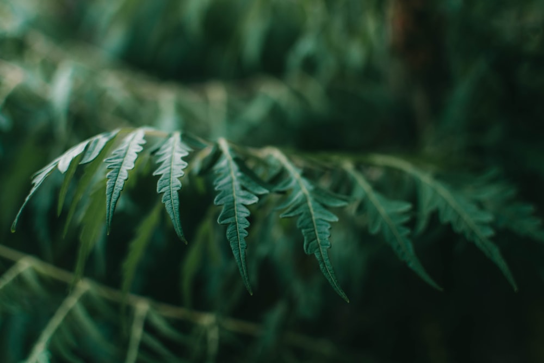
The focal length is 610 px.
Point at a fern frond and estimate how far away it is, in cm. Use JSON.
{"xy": [310, 215], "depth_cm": 29.6}
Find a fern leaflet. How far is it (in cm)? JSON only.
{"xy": [235, 204], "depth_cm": 28.5}
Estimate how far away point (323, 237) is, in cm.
28.5
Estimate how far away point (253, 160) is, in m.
0.35
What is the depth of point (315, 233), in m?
0.29
